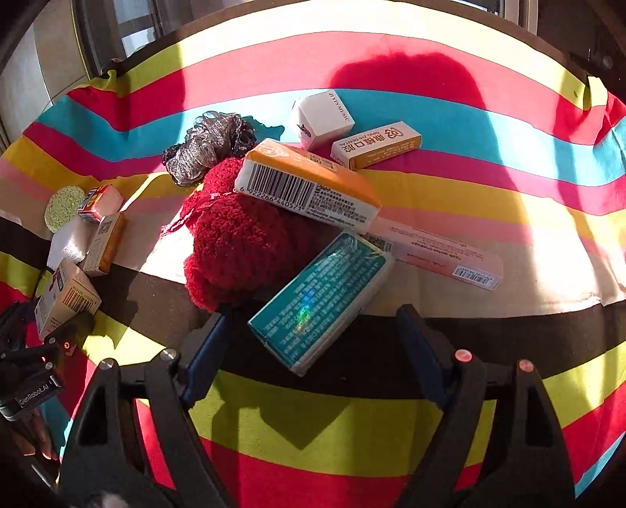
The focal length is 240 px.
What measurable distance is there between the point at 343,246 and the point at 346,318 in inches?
1.40

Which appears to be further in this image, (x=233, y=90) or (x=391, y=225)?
(x=233, y=90)

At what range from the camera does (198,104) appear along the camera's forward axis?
24.5cm

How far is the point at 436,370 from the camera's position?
66 millimetres

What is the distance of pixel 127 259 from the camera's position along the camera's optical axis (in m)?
0.156

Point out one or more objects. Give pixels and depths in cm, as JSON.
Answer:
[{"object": "orange-and-white barcode box", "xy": [309, 181], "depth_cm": 11.2}, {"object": "red knitted toy", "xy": [239, 242], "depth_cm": 10.1}, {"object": "white cube box", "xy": [321, 117], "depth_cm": 18.4}, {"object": "teal box", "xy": [321, 301], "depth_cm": 9.8}]

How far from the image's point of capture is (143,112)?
10.27 inches

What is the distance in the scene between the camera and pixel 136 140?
283mm

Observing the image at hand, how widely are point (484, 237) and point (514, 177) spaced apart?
4.63 inches

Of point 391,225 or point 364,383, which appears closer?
point 364,383

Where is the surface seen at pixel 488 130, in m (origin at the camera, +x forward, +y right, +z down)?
(0.189, 0.184, -0.122)

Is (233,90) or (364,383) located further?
(233,90)

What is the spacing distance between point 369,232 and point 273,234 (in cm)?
5.6

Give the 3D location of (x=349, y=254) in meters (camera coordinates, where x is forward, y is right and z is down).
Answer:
(0.112, 0.015, 0.005)

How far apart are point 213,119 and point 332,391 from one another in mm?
203

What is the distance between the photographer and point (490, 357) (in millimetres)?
94

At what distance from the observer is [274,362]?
4.27 inches

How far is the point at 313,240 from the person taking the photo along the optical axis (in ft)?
0.406
